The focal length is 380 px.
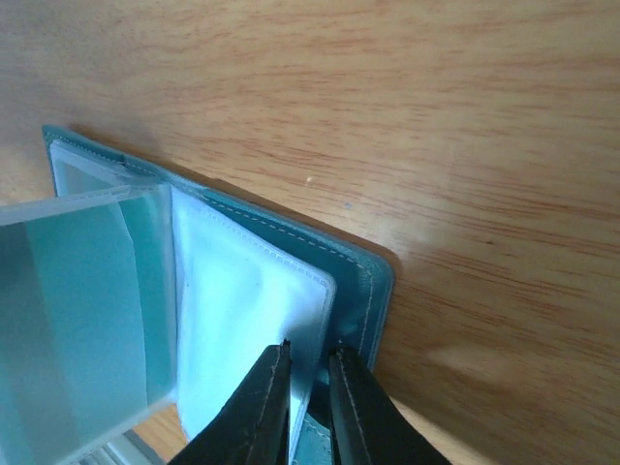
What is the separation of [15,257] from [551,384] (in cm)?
11.7

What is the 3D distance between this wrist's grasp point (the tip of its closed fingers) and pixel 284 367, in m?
0.015

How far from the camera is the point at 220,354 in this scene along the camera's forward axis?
12.0cm

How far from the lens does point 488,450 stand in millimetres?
81

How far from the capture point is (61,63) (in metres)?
0.145

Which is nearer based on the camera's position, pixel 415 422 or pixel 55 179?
pixel 415 422

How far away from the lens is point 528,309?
68 mm

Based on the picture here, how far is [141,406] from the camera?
13.2 cm

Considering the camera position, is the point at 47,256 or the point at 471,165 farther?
the point at 47,256

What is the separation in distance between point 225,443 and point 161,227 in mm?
78

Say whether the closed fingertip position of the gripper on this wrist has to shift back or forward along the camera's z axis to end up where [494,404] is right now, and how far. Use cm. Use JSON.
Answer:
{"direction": "back", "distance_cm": 1.8}

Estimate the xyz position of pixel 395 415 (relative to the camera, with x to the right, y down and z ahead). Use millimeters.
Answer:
(14, 30, 61)

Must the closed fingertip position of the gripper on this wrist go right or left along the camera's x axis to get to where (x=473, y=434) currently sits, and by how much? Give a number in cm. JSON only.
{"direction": "right", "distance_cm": 3.6}

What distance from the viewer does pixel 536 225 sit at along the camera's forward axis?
0.063 metres

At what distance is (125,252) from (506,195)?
99 millimetres

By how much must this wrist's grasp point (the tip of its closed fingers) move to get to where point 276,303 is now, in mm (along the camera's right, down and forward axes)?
(-8, -15, 2)

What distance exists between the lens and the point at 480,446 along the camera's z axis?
0.268ft

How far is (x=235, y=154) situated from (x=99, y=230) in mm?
42

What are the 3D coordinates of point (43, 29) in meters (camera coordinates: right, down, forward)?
(-0.102, -0.078, 0.146)

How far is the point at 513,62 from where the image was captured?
2.30 inches

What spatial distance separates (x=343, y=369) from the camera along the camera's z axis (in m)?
0.078

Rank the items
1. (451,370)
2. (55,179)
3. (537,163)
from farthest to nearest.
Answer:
(55,179) > (451,370) > (537,163)

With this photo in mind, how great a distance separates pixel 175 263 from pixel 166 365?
0.131ft

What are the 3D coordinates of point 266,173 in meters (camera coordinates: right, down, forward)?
(-0.010, -0.014, 0.097)

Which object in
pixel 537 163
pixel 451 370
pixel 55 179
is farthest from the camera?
pixel 55 179

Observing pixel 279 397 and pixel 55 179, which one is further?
pixel 55 179
